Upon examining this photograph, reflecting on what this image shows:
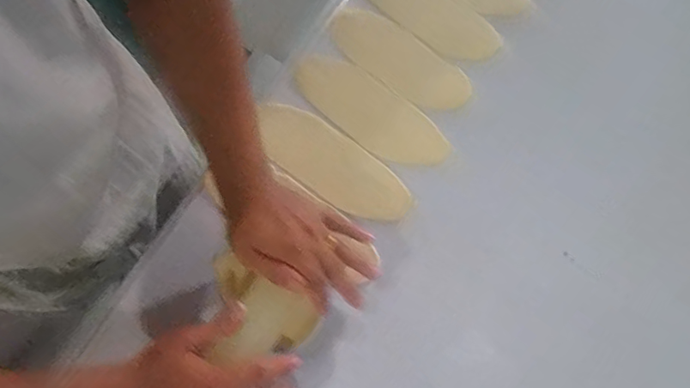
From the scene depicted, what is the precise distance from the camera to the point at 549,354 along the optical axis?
603 mm

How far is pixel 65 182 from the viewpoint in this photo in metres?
0.388

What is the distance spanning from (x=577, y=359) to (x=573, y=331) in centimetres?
3.5

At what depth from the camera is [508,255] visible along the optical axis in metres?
0.571

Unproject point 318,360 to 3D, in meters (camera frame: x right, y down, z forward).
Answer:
(-0.029, 0.182, 0.558)

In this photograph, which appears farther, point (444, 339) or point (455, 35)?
point (455, 35)

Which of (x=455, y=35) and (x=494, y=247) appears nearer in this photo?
(x=494, y=247)

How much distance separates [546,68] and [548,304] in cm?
28.6

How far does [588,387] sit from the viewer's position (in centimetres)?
60.0

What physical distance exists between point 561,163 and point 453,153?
0.410 ft

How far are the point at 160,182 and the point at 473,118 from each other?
0.401 m

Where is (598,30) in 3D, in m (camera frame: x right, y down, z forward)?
(0.321, -0.207, 0.648)

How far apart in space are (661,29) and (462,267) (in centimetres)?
39.6

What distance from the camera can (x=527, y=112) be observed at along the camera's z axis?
0.617 meters

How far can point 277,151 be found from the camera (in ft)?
1.896

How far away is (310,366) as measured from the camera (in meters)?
0.554

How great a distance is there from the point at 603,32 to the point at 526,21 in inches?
3.79

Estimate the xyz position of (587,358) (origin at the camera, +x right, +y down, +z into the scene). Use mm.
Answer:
(285, 193, 600)

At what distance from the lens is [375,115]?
0.609m

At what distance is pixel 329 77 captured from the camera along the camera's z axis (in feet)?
2.014
